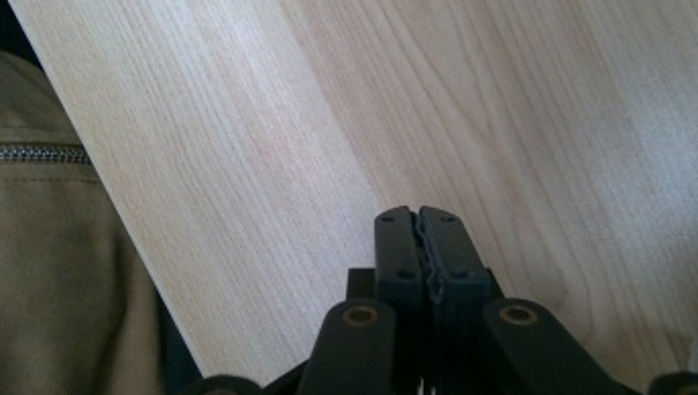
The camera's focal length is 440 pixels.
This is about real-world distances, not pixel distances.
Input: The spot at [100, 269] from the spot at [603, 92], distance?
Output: 20.8 centimeters
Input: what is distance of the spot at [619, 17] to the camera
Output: 12.0 centimeters
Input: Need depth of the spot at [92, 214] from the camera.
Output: 19.9 centimeters
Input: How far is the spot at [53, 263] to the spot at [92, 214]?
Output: 2.5 centimeters
